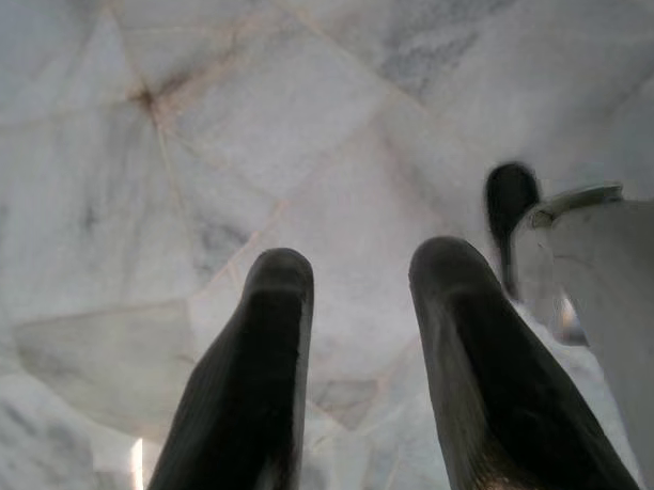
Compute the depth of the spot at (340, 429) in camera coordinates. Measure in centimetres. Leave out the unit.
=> 68.7
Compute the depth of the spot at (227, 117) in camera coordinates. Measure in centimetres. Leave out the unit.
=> 63.2
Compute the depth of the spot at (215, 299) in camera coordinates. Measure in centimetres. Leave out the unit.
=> 68.4
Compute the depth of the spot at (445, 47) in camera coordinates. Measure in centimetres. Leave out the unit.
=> 57.1
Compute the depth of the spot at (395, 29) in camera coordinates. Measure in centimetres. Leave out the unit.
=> 57.7
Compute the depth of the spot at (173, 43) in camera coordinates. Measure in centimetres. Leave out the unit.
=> 62.5
